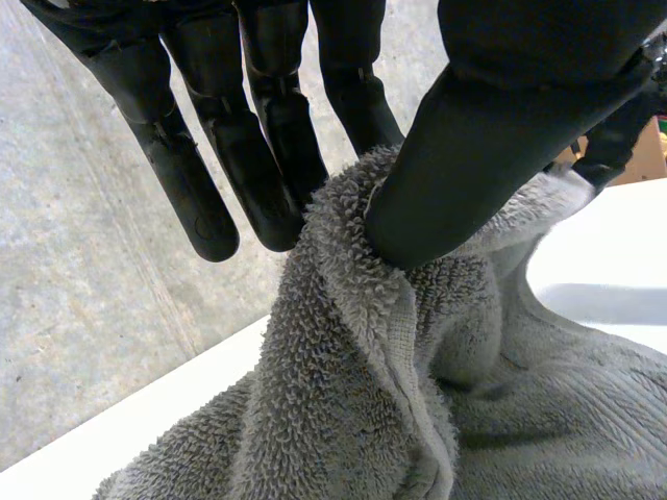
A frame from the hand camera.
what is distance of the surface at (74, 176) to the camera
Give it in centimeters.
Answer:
58.9 cm or so.
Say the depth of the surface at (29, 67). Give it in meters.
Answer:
The depth is 0.565 m.
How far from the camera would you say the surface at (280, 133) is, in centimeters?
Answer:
14.2 cm.
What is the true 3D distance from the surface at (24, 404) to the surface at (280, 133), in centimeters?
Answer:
Looks like 61.8 cm.
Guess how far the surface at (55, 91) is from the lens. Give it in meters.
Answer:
Estimated at 0.581 m.
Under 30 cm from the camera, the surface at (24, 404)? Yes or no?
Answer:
No.
